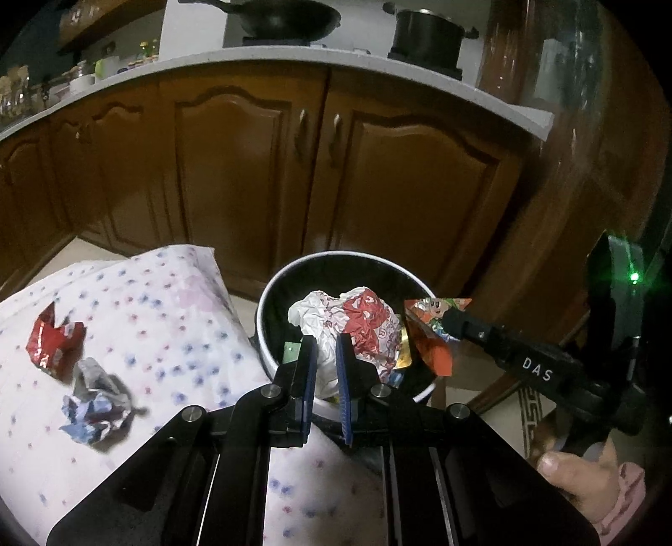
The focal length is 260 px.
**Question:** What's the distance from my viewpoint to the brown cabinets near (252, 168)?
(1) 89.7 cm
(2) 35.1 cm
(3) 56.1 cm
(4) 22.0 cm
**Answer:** 3

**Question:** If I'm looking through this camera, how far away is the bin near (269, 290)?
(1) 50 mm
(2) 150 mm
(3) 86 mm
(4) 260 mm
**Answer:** 4

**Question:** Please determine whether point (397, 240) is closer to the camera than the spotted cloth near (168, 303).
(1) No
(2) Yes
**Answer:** 1

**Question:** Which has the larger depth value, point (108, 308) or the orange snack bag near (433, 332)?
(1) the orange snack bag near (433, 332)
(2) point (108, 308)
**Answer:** 2

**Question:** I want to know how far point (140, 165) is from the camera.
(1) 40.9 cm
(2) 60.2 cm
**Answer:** 2

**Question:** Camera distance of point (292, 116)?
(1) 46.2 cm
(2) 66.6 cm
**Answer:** 1

